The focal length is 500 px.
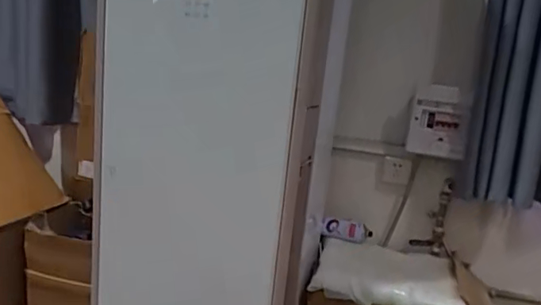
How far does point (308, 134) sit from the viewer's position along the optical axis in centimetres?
120.1

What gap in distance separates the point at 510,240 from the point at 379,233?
1.329 ft

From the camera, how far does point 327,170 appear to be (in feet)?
5.311

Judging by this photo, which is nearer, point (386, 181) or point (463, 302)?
point (463, 302)

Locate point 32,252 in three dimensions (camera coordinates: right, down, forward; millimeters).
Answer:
(-774, 324, 1641)

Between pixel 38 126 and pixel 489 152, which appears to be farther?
pixel 38 126

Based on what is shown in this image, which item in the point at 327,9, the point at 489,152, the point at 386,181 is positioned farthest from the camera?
the point at 386,181

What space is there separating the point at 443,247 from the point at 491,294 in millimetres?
199

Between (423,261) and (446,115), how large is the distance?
0.442m

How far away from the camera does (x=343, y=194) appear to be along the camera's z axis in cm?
168.3

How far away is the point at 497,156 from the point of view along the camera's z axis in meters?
1.386

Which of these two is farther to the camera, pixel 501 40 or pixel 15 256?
pixel 15 256

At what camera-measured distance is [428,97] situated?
1452 millimetres

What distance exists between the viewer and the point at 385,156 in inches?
62.11

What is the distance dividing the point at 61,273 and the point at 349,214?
3.149ft

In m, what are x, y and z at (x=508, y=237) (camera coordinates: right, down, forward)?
(0.691, 0.247, 1.461)

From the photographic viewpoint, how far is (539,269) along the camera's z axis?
1.488m

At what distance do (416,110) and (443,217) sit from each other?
1.177 ft

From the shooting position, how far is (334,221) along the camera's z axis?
5.286 ft

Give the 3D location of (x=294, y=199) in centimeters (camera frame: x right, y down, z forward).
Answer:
(6.1, 11.9, 126.8)

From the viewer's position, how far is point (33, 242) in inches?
64.09

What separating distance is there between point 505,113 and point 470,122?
0.306 ft

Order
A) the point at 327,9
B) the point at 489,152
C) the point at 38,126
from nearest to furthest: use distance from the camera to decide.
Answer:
the point at 327,9, the point at 489,152, the point at 38,126
